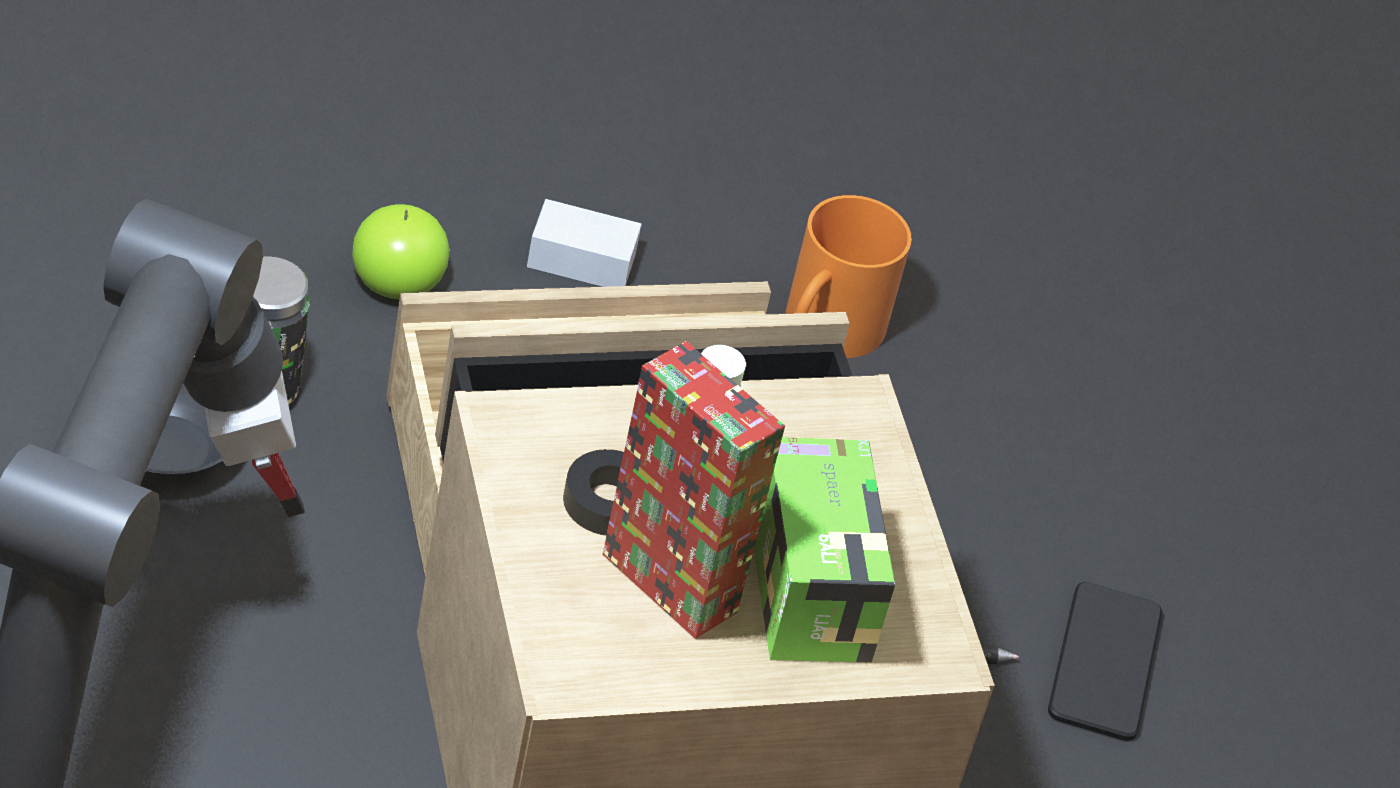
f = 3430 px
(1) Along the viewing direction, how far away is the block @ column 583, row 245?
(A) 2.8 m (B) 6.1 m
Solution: (A) 2.8 m
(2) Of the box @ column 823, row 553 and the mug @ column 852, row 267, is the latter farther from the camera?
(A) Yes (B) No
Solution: (A) Yes
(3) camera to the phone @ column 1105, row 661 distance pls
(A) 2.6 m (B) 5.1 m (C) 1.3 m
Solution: (A) 2.6 m
